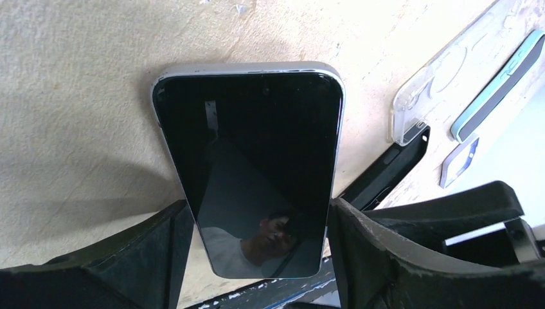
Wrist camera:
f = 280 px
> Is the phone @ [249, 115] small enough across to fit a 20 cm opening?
Yes.
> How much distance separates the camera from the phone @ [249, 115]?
~10.7 cm.
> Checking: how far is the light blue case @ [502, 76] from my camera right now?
~34.0 cm.
